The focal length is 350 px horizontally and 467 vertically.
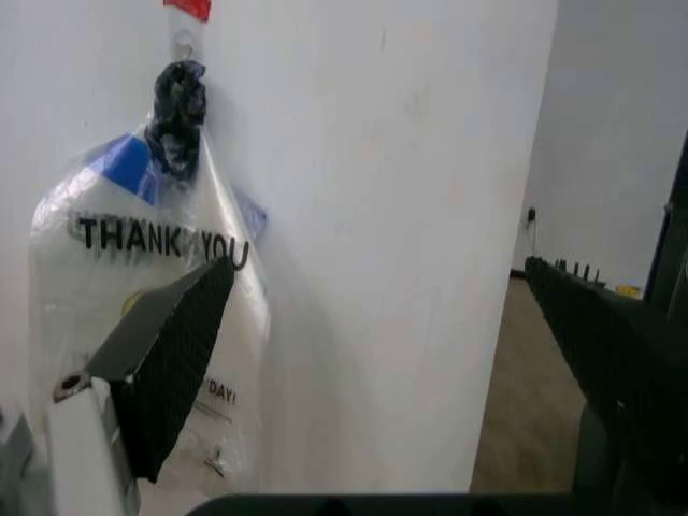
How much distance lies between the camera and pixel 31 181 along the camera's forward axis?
0.465 meters

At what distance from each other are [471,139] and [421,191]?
0.304 feet

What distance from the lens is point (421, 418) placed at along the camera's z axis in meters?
0.588

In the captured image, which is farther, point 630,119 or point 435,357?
point 630,119

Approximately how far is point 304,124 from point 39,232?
13.77 inches

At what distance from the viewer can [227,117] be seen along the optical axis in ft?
1.559

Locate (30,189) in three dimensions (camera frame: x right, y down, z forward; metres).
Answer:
(-0.419, -0.074, 0.467)

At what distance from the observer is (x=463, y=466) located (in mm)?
613

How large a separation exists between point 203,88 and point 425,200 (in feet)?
1.077

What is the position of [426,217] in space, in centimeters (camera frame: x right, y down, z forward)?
(13.1, -5.1, 52.7)

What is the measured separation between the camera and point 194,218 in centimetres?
45.3

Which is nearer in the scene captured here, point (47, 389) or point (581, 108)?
point (47, 389)

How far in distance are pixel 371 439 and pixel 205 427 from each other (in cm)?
26.6

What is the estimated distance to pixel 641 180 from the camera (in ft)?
8.647

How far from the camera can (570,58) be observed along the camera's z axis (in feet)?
8.246

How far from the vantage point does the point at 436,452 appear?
603 mm

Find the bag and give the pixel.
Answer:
(129, 291)

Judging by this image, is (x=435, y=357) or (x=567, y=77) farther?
(x=567, y=77)
